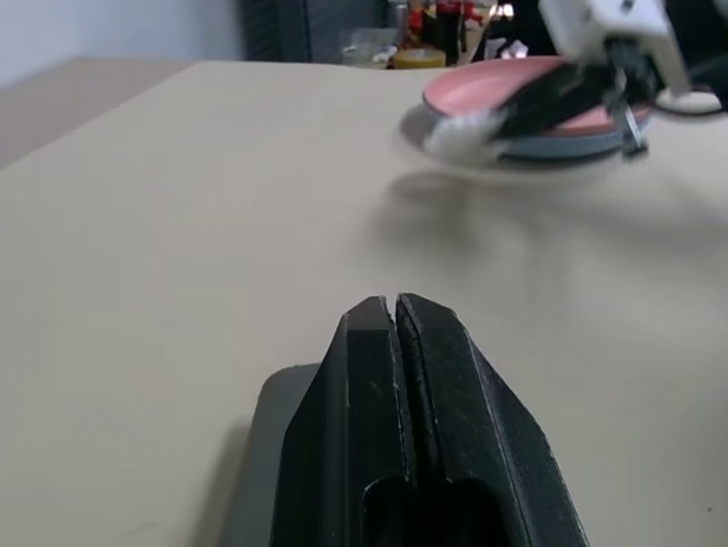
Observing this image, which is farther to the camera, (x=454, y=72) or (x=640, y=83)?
(x=454, y=72)

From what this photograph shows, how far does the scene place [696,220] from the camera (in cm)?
35.2

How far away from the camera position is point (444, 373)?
2.77 inches

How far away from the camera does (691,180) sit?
0.395m

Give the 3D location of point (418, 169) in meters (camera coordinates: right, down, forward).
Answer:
(0.041, -0.079, 0.421)

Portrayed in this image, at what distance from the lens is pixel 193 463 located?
207 millimetres

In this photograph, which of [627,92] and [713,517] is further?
[627,92]

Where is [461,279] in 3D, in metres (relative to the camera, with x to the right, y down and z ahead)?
(0.053, 0.003, 0.306)

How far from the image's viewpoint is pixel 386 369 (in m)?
0.071

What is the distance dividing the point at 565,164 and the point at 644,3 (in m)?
0.166

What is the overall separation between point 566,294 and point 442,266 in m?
0.068

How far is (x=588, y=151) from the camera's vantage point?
0.413m

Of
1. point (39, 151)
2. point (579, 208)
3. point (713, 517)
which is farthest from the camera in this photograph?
point (39, 151)

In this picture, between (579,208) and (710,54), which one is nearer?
(710,54)

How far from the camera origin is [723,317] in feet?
0.899

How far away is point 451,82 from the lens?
0.523 metres

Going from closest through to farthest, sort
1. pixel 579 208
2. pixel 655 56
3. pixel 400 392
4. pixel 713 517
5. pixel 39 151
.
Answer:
pixel 400 392 < pixel 713 517 < pixel 655 56 < pixel 579 208 < pixel 39 151

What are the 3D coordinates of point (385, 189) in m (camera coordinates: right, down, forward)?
(0.015, -0.061, 0.397)

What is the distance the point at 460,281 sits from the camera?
304mm

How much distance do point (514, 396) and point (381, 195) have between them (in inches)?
12.83

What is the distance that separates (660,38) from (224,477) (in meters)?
0.275

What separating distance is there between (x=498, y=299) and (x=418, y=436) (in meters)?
0.235
